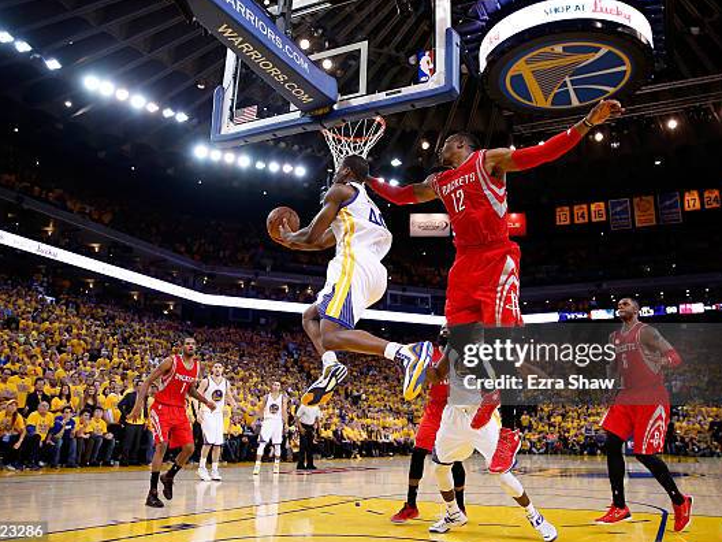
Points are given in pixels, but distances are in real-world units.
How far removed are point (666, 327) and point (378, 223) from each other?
31.2 m

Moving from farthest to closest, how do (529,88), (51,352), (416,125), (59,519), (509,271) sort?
(416,125)
(51,352)
(529,88)
(59,519)
(509,271)

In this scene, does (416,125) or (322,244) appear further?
(416,125)

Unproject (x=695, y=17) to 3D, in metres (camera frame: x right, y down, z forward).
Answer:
(8.12, -6.16, 14.85)

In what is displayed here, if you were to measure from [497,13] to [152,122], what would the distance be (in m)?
16.0

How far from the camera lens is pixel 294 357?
28.3 m

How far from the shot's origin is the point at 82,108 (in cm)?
2168

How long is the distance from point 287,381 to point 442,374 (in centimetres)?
2041

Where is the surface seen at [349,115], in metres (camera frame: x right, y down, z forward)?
(-0.12, -1.65, 6.58)

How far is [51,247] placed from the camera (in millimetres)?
21601

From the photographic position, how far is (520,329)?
4.59m

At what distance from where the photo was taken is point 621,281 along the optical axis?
30.0 meters

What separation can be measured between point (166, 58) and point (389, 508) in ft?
48.3

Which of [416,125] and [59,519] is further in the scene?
[416,125]

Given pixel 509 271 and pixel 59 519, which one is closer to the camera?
pixel 509 271

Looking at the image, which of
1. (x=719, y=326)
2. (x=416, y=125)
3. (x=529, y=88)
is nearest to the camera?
(x=529, y=88)

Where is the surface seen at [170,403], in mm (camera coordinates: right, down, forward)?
(-2308, 1598, 7515)

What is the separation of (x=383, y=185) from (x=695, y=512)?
529 cm

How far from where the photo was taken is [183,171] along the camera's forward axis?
2830 cm

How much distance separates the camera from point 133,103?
64.0 feet

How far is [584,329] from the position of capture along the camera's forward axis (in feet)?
110

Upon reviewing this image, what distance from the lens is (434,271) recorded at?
115 feet

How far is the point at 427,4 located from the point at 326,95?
324 inches
